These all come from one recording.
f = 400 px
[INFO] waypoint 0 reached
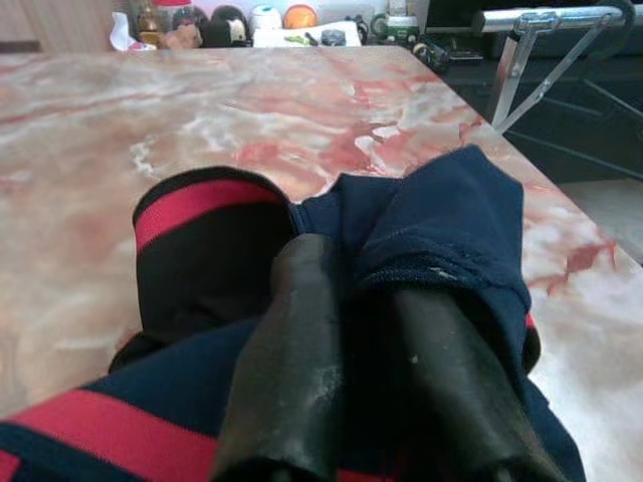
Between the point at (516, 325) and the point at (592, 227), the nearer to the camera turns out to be the point at (516, 325).
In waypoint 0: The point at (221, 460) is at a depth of 6.4 cm.
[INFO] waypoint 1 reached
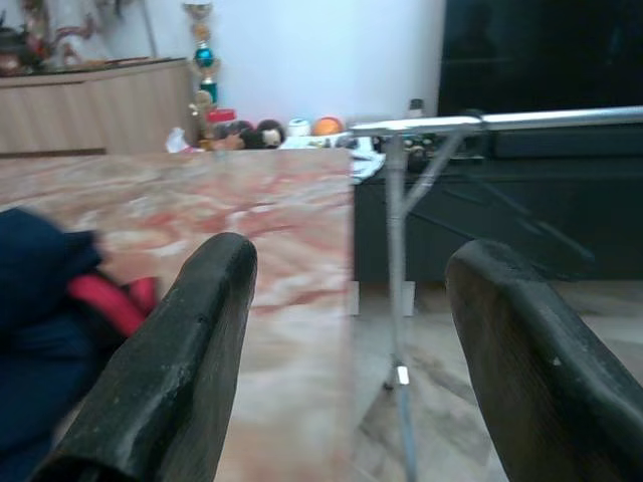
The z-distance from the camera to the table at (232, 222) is 45.3 cm.
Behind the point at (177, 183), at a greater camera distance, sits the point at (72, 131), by 32.6 cm.
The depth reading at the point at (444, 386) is 118.9 cm.
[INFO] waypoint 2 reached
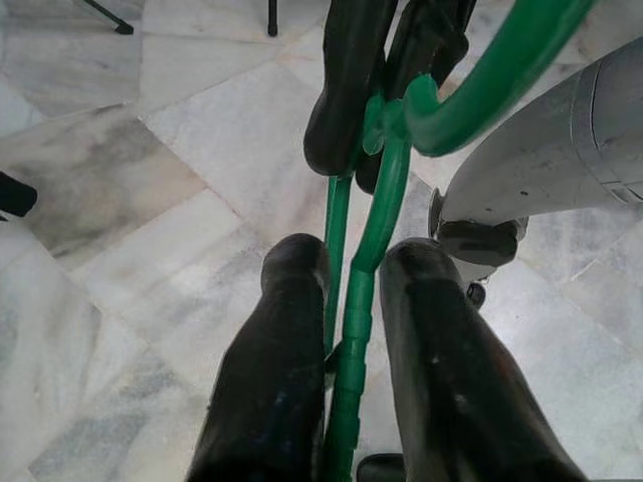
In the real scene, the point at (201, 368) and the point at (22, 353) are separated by 32.0 cm, point to point.
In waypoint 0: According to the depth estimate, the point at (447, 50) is 120.7 cm from the camera.
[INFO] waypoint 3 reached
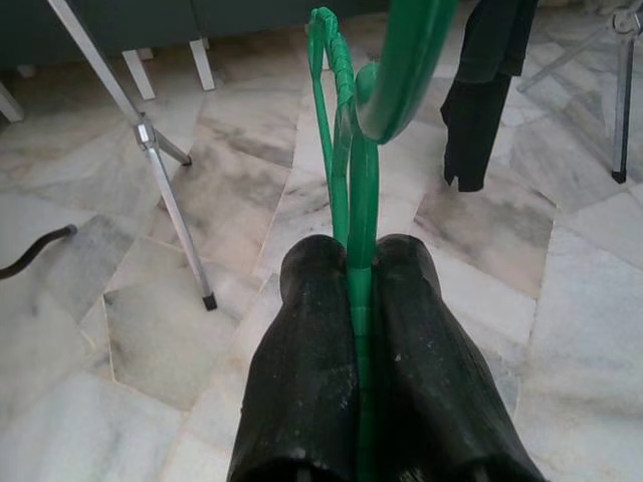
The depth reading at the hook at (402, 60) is 6.4 cm.
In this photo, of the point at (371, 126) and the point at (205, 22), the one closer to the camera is the point at (371, 126).
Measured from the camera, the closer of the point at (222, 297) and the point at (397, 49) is the point at (397, 49).
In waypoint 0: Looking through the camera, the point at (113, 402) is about 10.3 cm away.
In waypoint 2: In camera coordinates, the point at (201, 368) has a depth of 70.1 cm.
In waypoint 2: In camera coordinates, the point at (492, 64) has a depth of 6.4 cm.
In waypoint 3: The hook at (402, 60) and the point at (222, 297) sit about 83.8 cm from each other.
